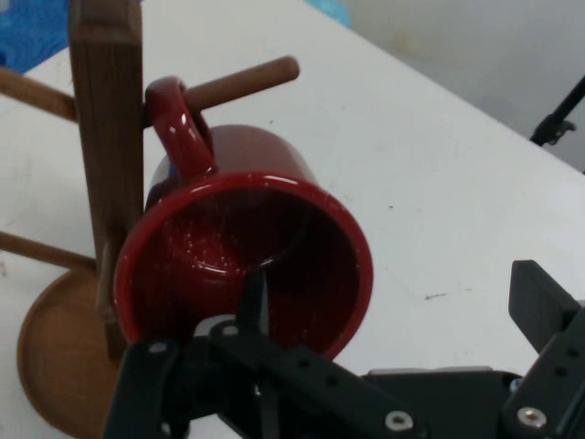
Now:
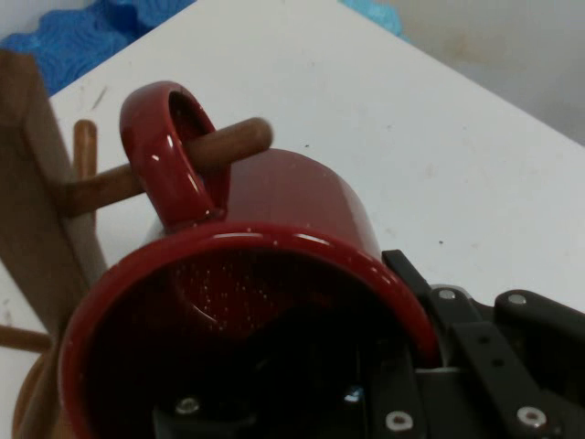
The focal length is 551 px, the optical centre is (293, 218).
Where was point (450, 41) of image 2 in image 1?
[393, 37]
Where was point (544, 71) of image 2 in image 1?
[477, 67]
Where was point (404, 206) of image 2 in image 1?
[357, 176]
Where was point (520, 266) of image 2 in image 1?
[455, 228]
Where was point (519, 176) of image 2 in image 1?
[455, 152]
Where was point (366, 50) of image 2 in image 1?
[321, 39]
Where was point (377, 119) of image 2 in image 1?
[332, 100]
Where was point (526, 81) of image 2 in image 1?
[461, 76]
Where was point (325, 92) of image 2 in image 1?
hidden
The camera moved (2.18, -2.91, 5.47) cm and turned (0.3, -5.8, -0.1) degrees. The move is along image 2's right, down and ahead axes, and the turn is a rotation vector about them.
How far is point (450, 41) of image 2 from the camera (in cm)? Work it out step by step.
Same point in image 1: (393, 37)
Lens distortion: small
Without the rotation = (393, 37) rotated by (-0.3, 5.8, 0.1) degrees = (452, 36)
Disparity in y = 36 - 41 = -5 px, too small to triangulate
Depth by eye ≈ 105.4 cm
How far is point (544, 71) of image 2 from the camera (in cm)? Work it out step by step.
Same point in image 1: (477, 67)
Lens distortion: small
Without the rotation = (477, 67) rotated by (-0.3, 5.8, 0.1) degrees = (541, 64)
Disparity in y = 64 - 71 = -7 px, too small to triangulate
Depth by eye ≈ 99.4 cm
